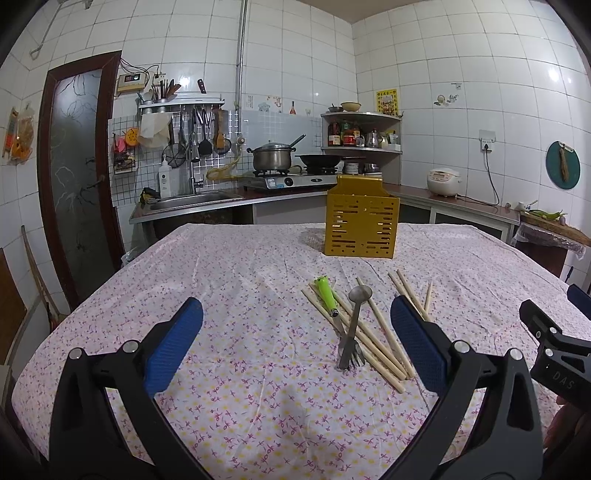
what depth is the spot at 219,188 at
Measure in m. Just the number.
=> 1.560
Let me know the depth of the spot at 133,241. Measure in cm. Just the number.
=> 130.9
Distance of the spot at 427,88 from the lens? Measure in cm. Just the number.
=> 144.5
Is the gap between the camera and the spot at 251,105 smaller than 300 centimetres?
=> yes
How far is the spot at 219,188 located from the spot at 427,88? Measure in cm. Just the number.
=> 195.8
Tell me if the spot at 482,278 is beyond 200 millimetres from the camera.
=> yes
